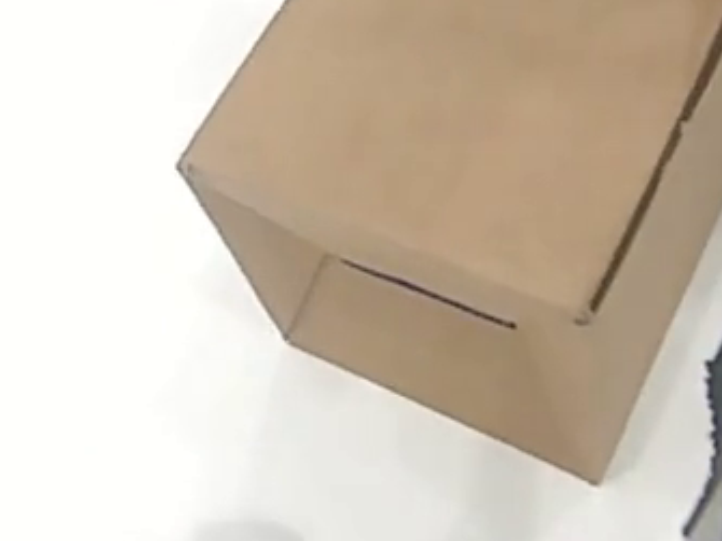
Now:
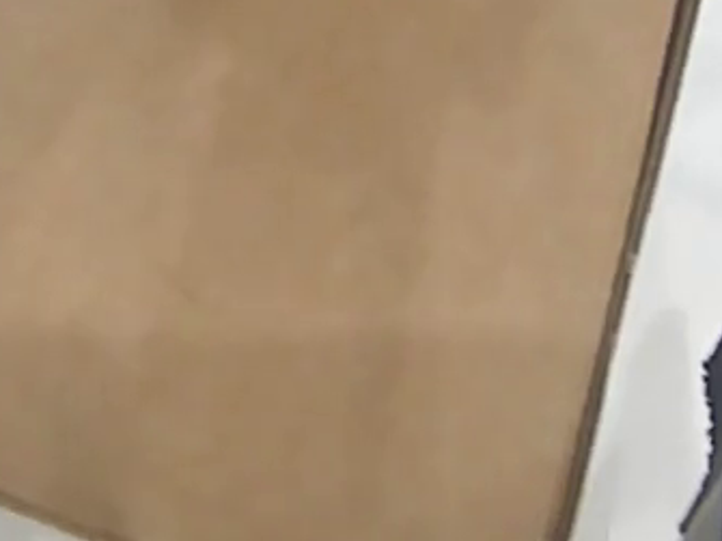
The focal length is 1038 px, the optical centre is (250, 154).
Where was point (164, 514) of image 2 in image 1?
[578, 209]
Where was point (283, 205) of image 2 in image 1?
[671, 76]
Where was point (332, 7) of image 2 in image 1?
out of view
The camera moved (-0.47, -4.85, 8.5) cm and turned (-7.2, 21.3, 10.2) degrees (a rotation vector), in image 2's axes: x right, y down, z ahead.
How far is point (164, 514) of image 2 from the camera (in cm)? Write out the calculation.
Same point in image 1: (578, 209)
Lens distortion: small
Corrected for the turn = (578, 209) rotated by (7.2, -21.3, -10.2) degrees = (176, 55)
Shift in y = 55 - 514 = -459 px
Pixels from centre = 55 - 154 = -99 px
Depth = (focal length * move down - pixels from centre * move ahead) / shift = (1038 * (-4.85) - (-99) * 8.5) / (-459) = (-5034.3 - (-841.5)) / (-459) = -4192.8 / (-459) = 9.1 cm
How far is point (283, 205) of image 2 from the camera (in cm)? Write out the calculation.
Same point in image 1: (671, 76)
Lens distortion: small
Corrected for the turn = (671, 76) rotated by (7.2, -21.3, -10.2) degrees = (239, -84)
Shift in y = -84 - 205 = -289 px
Pixels from centre = -84 - 154 = -238 px
Depth = (focal length * move down - pixels from centre * move ahead) / shift = (1038 * (-4.85) - (-238) * 8.5) / (-289) = (-5034.3 - (-2023)) / (-289) = -3011.3 / (-289) = 10.4 cm
